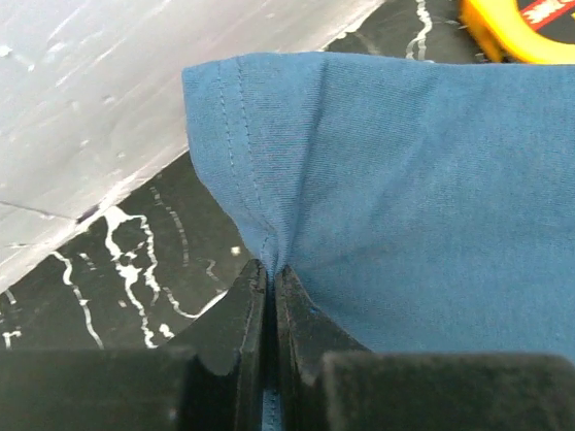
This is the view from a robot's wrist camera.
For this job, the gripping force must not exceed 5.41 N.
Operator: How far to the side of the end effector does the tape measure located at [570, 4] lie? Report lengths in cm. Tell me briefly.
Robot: Best guess: 9.9 cm to the right.
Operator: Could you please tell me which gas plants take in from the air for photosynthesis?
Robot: Plants take in carbon dioxide for photosynthesis.
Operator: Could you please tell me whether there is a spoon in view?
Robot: No, there is no spoon in view.
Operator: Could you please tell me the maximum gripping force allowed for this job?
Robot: 5.41 N
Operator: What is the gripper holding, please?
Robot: The gripper is holding a piece of blue fabric.
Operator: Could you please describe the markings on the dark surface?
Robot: The dark surface has irregular, branching white veins, like marble.
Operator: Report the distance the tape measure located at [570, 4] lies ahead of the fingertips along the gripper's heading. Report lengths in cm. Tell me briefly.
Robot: Close to 6.5 cm.
